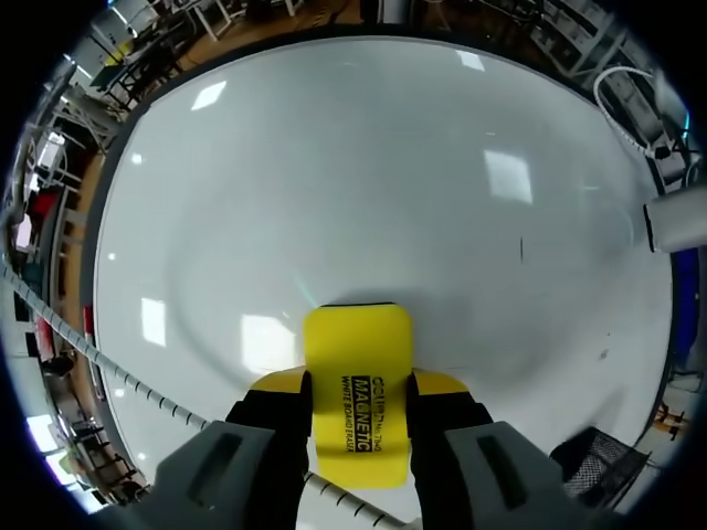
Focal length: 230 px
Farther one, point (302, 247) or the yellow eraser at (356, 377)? Point (302, 247).
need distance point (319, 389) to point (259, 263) 8 cm.
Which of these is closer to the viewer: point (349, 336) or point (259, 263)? Point (349, 336).
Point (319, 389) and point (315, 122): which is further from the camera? Point (315, 122).
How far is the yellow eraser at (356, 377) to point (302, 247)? 8 cm.
